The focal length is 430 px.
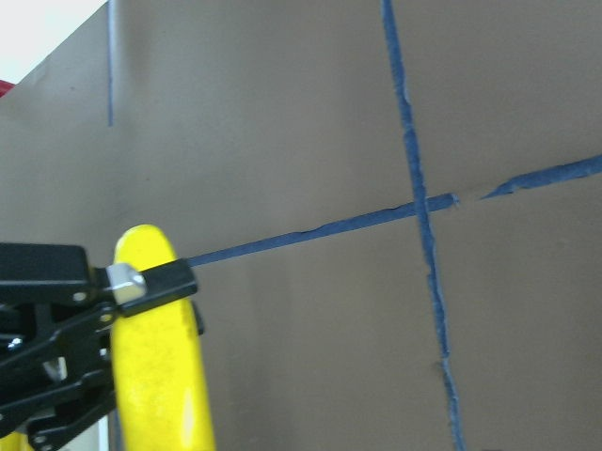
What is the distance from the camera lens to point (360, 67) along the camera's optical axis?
13.91 inches

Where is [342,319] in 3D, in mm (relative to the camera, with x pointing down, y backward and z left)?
(75, -341, -32)

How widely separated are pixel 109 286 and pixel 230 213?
24.5cm

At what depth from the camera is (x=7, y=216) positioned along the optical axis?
2.476 feet

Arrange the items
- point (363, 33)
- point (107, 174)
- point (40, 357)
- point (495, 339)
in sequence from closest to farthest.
1. point (40, 357)
2. point (495, 339)
3. point (363, 33)
4. point (107, 174)

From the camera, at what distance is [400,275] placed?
0.317 metres

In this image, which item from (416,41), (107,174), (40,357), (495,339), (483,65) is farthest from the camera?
(107,174)

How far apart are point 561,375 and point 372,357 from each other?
0.122 m

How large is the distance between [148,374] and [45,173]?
618 millimetres

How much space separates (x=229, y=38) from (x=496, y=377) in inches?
15.50

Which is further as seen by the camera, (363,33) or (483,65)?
(363,33)

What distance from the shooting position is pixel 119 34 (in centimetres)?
58.8

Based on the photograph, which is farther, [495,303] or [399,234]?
[399,234]

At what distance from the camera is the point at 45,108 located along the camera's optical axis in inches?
27.82

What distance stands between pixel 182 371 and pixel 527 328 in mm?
204

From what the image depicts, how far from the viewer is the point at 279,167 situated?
395 mm

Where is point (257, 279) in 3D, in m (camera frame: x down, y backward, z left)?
(0.051, -0.398, 0.041)

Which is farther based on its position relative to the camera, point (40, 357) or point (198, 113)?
point (198, 113)

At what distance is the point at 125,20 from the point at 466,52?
1.557 feet

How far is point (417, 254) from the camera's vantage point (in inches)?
12.22

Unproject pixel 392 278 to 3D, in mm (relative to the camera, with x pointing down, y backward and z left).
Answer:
(40, -320, -67)

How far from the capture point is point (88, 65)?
2.075ft

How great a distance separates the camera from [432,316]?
30.0 centimetres
